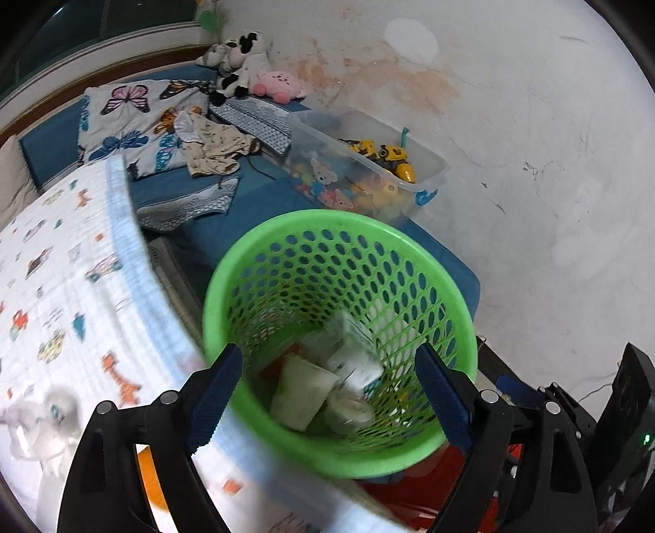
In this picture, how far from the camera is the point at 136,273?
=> 7.5 inches.
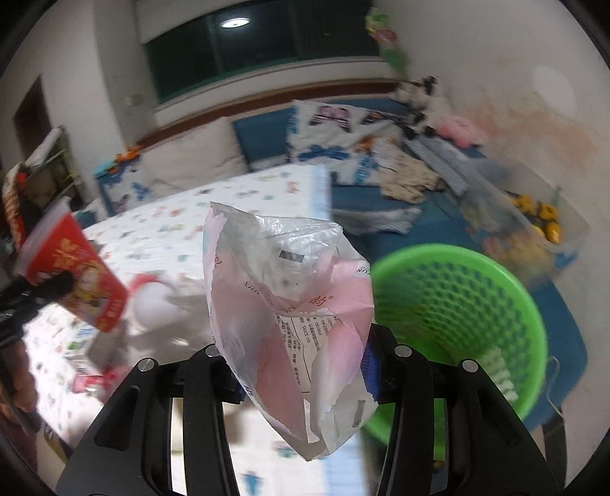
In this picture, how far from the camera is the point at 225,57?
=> 56.3 inches.
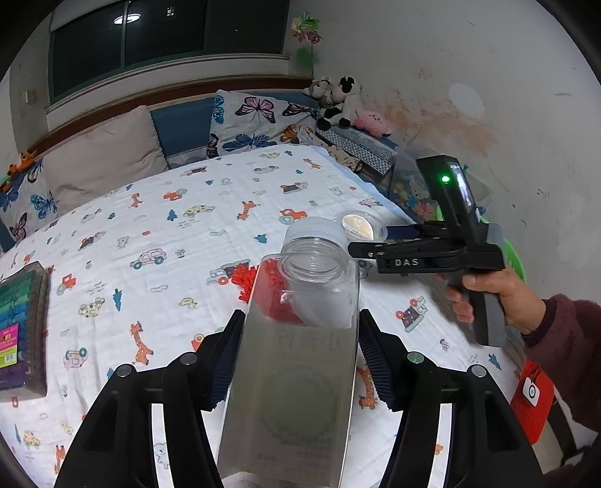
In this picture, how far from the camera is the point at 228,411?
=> 3.0 inches.
